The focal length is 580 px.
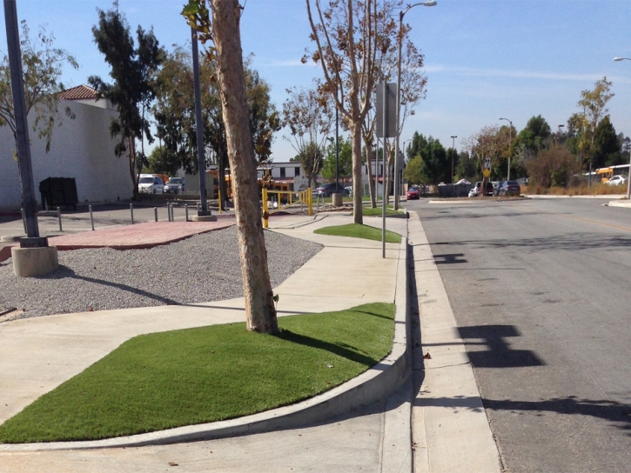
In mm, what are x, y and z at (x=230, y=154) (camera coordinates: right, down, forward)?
(-872, -841, 5926)

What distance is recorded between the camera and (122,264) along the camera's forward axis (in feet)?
33.3

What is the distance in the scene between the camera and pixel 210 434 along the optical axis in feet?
14.8

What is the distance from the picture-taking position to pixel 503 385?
593 cm

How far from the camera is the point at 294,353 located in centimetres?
590

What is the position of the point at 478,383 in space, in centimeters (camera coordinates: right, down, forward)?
(170, 154, 604)

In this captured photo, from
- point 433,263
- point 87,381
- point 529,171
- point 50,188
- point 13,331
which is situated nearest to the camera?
point 87,381

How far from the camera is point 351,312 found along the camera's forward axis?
8.08 metres

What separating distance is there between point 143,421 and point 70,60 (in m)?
28.3

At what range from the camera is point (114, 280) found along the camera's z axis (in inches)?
373

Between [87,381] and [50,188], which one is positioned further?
[50,188]

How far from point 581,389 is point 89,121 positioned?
39649 millimetres

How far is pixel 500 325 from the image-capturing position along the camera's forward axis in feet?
26.7

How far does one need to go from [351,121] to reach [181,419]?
17578 millimetres

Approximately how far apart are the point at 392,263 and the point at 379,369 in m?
7.38

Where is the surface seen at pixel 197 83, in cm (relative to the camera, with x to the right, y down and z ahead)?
(-405, -525, 1981)

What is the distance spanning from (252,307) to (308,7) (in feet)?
51.9

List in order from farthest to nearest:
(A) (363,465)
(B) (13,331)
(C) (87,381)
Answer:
(B) (13,331)
(C) (87,381)
(A) (363,465)

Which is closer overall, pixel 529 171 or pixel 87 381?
pixel 87 381

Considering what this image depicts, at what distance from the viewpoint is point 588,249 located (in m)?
14.7

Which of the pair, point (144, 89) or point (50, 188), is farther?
point (144, 89)

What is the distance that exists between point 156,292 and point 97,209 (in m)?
27.4

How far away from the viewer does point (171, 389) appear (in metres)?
5.01
